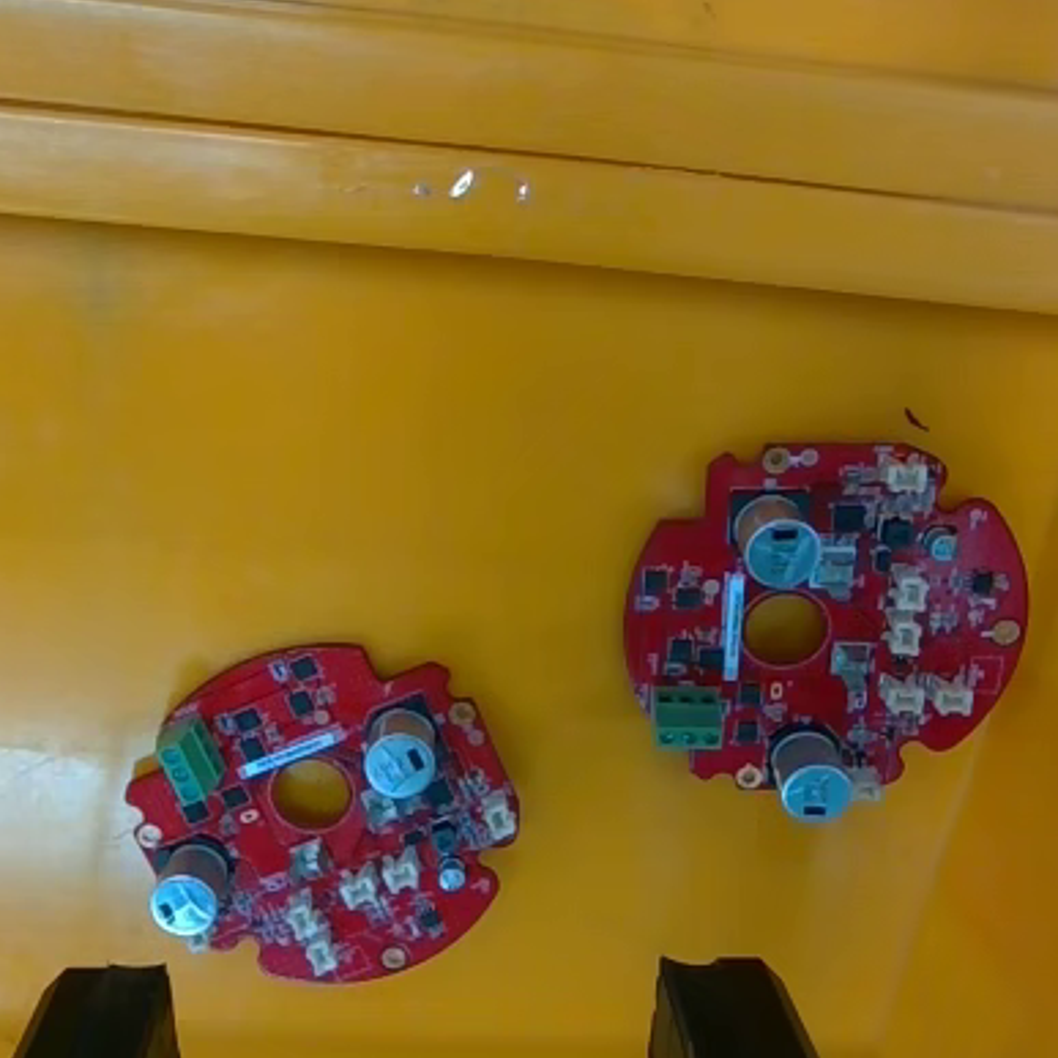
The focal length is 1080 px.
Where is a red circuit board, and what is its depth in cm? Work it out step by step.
Pixel: (282, 884)
Opposite edges: (231, 864), (487, 736)
Span in the image = sqrt((487 - 231)^2 + (864 - 736)^2) = 286 px
Actual span ≈ 7.2 cm
Distance from the camera = focal length * actual span / span in the image = 1080 * 7.2 / 286 = 27.2 cm
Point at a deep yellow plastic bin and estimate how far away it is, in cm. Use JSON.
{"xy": [135, 247], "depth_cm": 22.1}
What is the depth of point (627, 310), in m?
0.230
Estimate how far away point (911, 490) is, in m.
0.235
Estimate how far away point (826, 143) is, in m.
0.156
